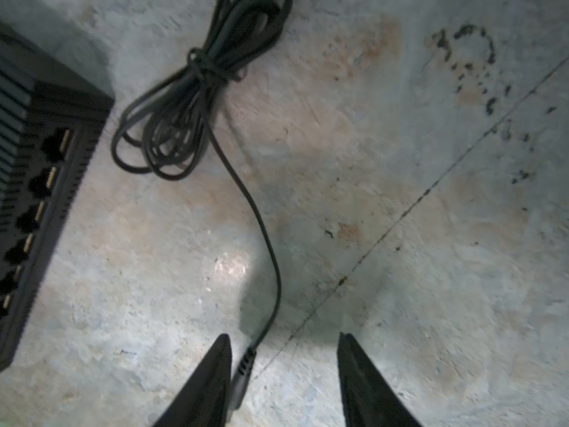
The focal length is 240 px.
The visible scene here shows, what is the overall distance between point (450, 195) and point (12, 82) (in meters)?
0.141

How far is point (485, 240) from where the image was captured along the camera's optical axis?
0.090m

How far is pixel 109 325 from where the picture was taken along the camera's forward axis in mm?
113

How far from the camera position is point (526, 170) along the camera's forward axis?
0.084 meters

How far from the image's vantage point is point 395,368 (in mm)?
104

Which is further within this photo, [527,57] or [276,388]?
[276,388]

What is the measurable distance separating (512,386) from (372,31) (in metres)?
0.143

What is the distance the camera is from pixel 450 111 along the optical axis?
82 millimetres

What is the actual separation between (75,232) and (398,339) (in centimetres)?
14.4

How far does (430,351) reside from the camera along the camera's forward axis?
0.101 m

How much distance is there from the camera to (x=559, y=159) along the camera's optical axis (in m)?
0.082

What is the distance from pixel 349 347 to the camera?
0.083m

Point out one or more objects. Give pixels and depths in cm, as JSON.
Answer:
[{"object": "small black barrel plug", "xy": [243, 367], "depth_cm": 10.9}, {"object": "grey marble-patterned tabletop", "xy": [450, 221], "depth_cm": 8.9}]

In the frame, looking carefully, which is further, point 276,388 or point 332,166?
point 276,388

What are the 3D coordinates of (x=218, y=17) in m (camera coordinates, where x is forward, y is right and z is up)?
(0.076, -0.021, 0.059)

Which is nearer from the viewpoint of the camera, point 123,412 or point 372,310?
point 372,310

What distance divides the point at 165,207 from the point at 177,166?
0.055 ft

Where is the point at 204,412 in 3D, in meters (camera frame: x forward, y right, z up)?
(0.072, -0.024, -0.055)
